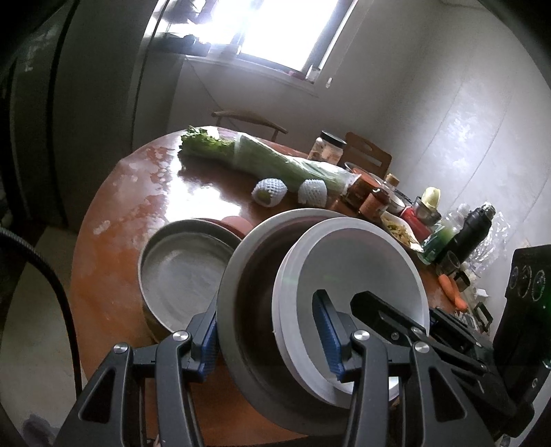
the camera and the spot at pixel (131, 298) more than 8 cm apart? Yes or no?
Yes
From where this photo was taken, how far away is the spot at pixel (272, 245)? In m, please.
0.121
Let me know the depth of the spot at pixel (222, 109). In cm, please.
114.3
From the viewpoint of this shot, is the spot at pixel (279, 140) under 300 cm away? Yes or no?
Yes
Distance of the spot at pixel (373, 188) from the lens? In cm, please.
51.0
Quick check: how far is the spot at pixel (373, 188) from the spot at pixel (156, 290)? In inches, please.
21.2
